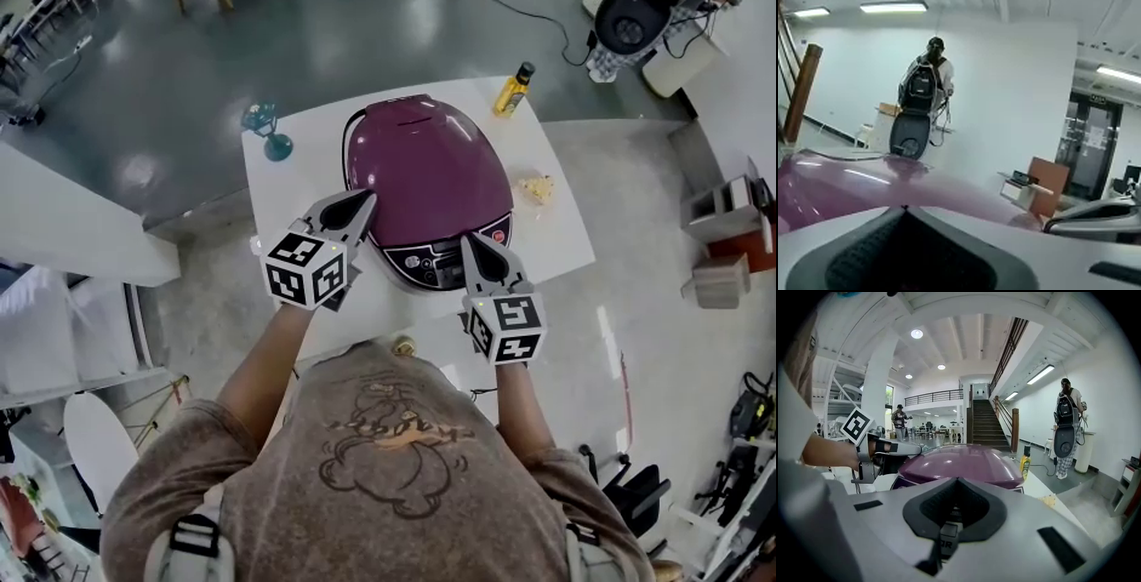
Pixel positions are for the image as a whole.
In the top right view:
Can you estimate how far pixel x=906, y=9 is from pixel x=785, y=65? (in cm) approximately 200.4 cm
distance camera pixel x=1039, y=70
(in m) approximately 2.606 m
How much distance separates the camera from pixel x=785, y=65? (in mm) approximately 2156 mm
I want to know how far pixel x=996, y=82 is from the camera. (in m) approximately 2.723 m
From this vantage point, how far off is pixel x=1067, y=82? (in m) approximately 2.549 m
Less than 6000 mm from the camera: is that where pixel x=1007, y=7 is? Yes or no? yes
